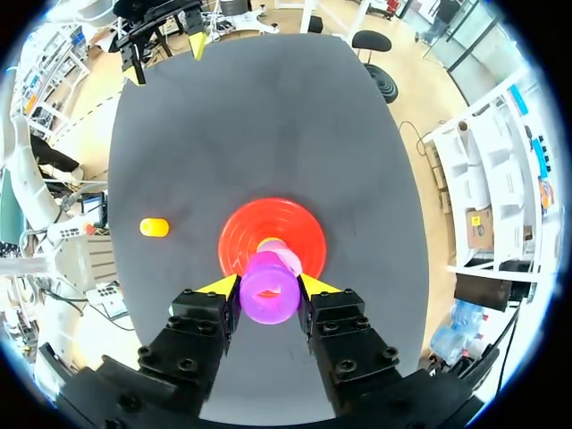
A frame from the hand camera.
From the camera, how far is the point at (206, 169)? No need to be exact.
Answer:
31 cm
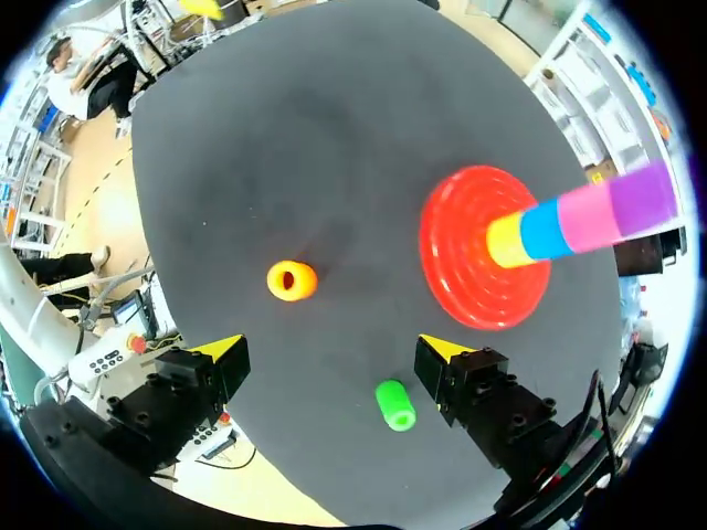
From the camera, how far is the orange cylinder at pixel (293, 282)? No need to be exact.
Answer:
16 cm
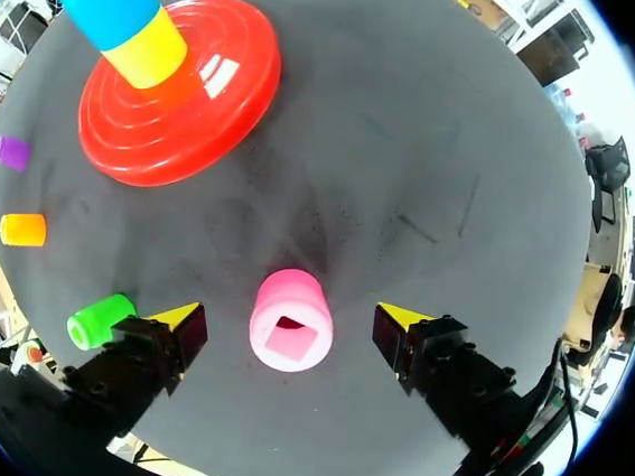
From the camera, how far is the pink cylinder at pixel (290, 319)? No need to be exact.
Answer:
9 cm
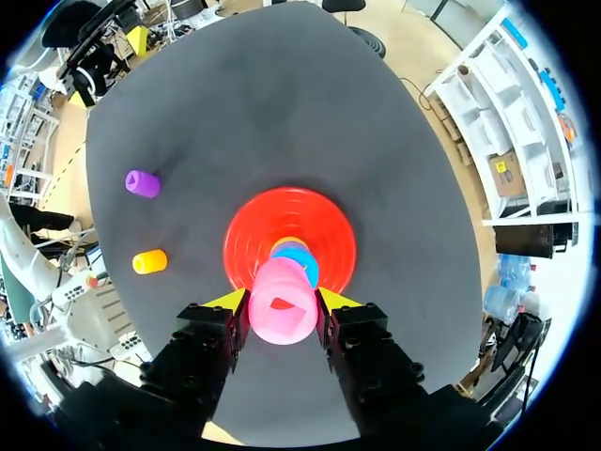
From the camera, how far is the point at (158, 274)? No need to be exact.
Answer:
26 cm
